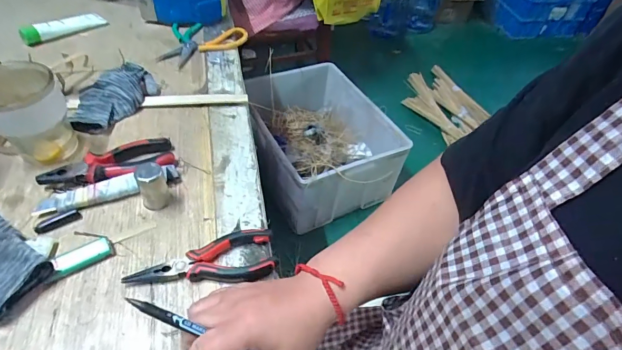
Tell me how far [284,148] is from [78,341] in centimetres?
79.9

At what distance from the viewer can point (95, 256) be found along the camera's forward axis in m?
0.398

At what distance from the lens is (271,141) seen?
1.080 meters

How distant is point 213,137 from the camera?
545 millimetres

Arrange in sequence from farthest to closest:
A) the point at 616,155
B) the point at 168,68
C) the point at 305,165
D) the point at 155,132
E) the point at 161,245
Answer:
the point at 305,165 → the point at 168,68 → the point at 155,132 → the point at 161,245 → the point at 616,155

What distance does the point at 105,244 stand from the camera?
40.8cm

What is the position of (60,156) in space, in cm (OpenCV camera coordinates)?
(-32.9, -2.4, 48.9)

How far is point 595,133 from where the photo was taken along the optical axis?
0.632 feet

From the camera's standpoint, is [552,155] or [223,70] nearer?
[552,155]

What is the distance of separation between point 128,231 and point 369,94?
165.7 cm

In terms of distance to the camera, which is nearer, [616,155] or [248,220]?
[616,155]

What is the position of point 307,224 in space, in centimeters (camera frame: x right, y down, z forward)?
(-1.1, 15.6, 117.4)

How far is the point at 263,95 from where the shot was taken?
4.091 feet

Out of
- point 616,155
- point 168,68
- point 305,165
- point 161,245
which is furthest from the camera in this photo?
point 305,165

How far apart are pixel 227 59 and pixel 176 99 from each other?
138mm

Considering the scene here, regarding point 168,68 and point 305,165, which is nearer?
point 168,68

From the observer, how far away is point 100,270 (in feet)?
1.302

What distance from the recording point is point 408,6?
7.144 feet

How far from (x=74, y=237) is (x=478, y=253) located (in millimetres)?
418

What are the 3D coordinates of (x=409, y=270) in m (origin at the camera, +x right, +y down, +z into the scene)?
(0.092, 0.088, 0.345)

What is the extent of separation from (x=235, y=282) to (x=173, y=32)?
1.691ft

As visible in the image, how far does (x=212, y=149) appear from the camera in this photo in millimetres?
529

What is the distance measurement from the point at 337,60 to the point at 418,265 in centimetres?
141.9
